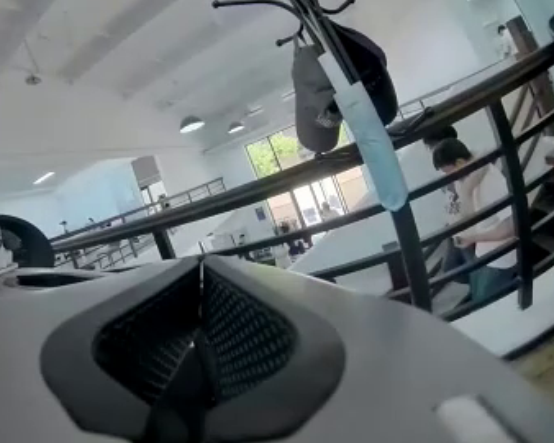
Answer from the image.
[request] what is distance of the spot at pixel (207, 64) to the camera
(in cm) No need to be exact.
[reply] The spot at pixel (207, 64) sits about 390cm away.
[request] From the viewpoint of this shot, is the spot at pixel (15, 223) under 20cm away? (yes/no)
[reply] no
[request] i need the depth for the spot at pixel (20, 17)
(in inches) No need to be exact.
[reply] I'd estimate 42in.
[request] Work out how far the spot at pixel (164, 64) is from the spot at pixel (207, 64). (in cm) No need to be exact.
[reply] About 87cm.
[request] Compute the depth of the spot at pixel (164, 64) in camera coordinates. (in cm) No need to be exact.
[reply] 339cm.
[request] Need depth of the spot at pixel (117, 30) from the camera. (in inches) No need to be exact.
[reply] Somewhere near 85in.
